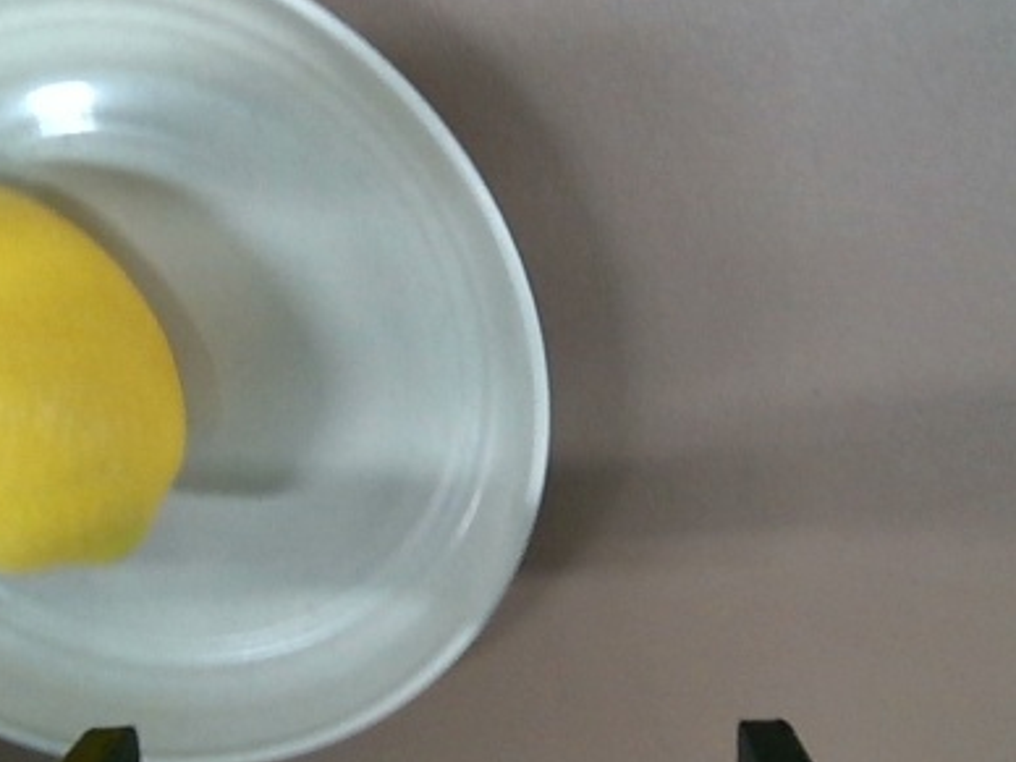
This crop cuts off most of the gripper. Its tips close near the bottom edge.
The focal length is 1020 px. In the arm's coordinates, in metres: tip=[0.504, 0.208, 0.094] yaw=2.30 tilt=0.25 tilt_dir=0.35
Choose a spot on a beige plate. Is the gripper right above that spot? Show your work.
Beige plate: at (401, 417)
Spot straight below the gripper: (488, 519)
Error right in the picture ≈ -0.020 m
Error up in the picture ≈ 0.021 m
Picture right, in the arm's axes = (cos(yaw), sin(yaw)) = (cos(2.30), sin(2.30)) = (-0.666, 0.746)
Picture up, in the arm's axes = (-sin(yaw), cos(yaw)) = (-0.746, -0.666)
Move = error right · picture right + error up · picture up = -0.020 · (-0.666, 0.746) + 0.021 · (-0.746, -0.666) = (-0.002, -0.029) m
Target = tip + move = (0.504, 0.208) + (-0.002, -0.029) = (0.502, 0.179) m
Distance to move = √((-0.002)² + (-0.029)²) = 0.029 m
Lined up (within 0.02 m)? 0.029 ≥ 0.02, so no
